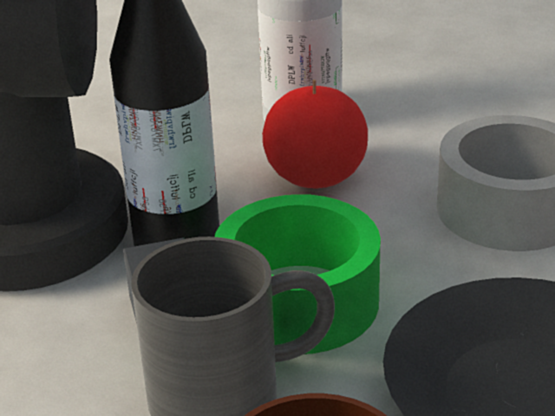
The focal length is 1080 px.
At what distance from the camera does the mug at [221, 345] appear? No need to be exact. Write numbers in words. Twenty-one inches
At what distance from the camera does pixel [514, 48] appear? No need to be exact. Write numbers in words. Thirty-eight inches
At what distance from the camera does pixel [448, 296] appear? No need to be exact. Write numbers in words. Twenty-five inches
At what distance from the camera does pixel [146, 269] appear? No need to be exact. Write numbers in words. Twenty-three inches
